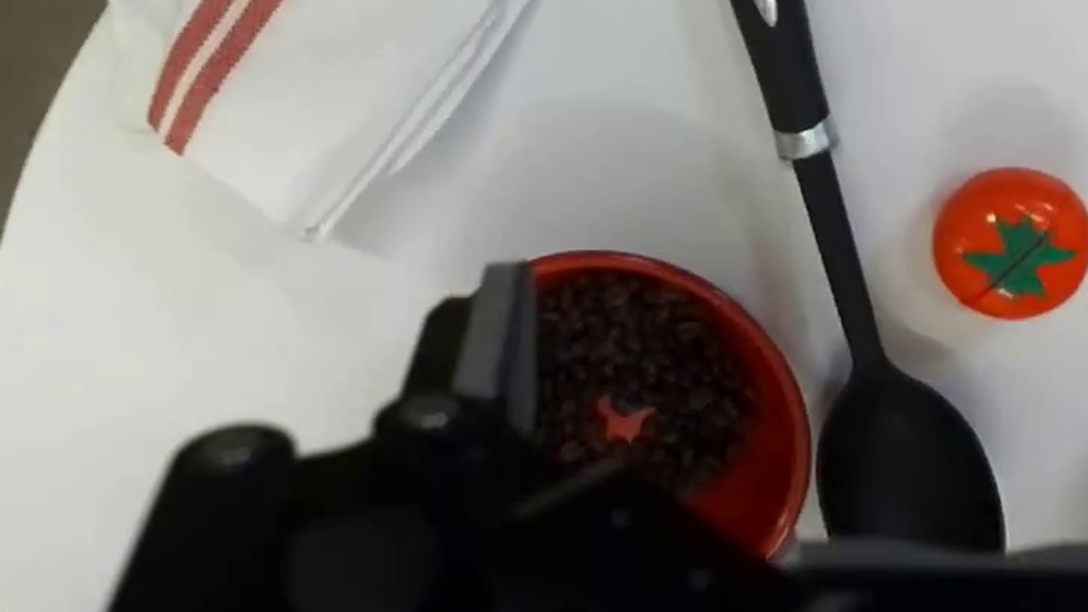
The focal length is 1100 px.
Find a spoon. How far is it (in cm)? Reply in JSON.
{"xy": [832, 253], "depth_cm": 44.2}
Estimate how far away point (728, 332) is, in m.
0.46
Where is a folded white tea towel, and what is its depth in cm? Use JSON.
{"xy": [353, 29], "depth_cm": 44.0}
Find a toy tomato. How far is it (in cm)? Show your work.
Location: (1013, 243)
Edge pixels: (1013, 168), (1013, 320)
Size in pixels = 320 - 168 = 152 px
Actual size ≈ 5.9 cm
Distance = focal length × actual size / size in pixels = 1100 × 5.9 / 152 = 42.7 cm
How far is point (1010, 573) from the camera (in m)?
0.10
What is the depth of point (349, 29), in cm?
44.0
